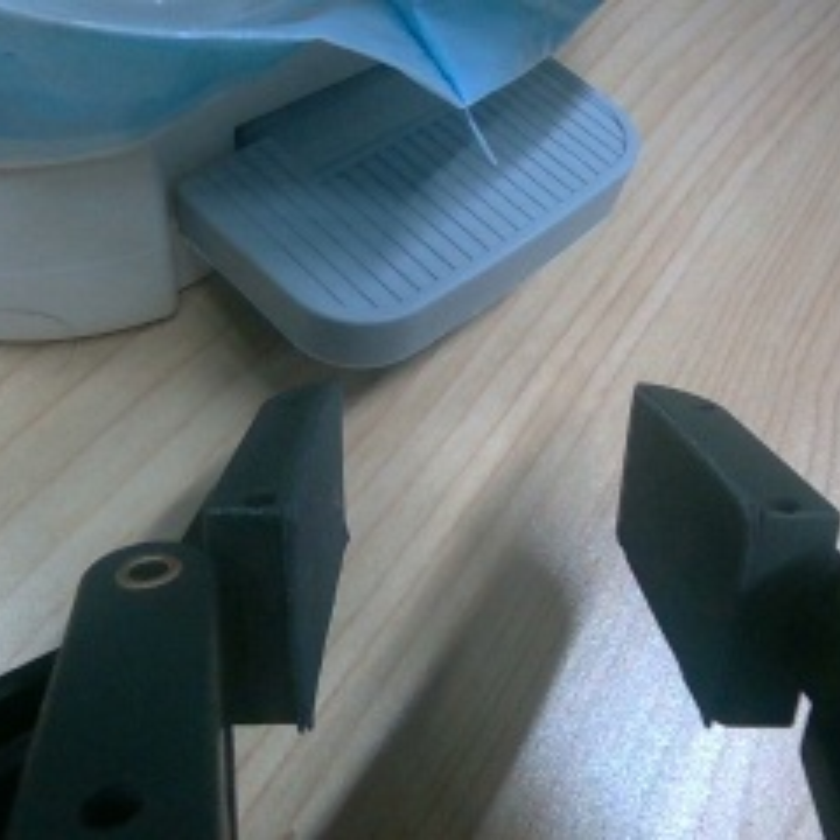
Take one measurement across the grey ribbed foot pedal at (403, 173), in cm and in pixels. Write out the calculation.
Actual span ≈ 4.0 cm
Opposite edges: (337, 89), (499, 295)
Span in pixels = √((499 - 337)² + (295 - 89)²) = 262 px
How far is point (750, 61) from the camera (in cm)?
19.0
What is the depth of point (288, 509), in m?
0.07
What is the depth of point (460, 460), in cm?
12.3
